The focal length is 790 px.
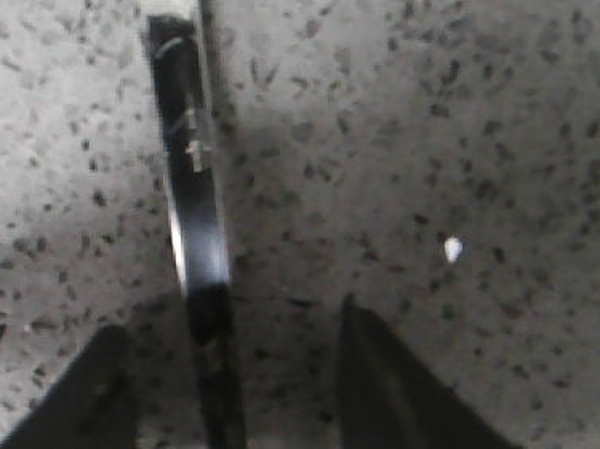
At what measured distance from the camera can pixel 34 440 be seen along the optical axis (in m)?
0.082

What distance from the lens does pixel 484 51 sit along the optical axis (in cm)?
11.8

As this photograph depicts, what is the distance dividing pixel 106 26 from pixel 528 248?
0.238 feet

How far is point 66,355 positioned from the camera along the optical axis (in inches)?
4.90

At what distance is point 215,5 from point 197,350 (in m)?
0.053

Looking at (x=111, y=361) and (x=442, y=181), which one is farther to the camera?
(x=442, y=181)

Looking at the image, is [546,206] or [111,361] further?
[546,206]

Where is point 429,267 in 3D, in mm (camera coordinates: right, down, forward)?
(20, 7, 126)

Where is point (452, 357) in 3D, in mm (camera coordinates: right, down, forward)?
(24, 21, 130)

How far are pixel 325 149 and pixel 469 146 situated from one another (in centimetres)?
2.2

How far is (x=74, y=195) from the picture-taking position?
0.388 feet

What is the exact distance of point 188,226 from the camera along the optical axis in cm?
11.9

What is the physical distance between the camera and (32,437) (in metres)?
0.083

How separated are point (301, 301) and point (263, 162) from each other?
2.3 centimetres

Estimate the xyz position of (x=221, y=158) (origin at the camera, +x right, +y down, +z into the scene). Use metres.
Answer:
(-0.012, -0.010, 0.119)

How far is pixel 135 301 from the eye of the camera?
123 mm

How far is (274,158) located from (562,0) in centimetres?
4.8

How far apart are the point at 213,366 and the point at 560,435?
0.057 m

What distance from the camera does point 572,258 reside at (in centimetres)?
12.7

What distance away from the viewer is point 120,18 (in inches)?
4.43
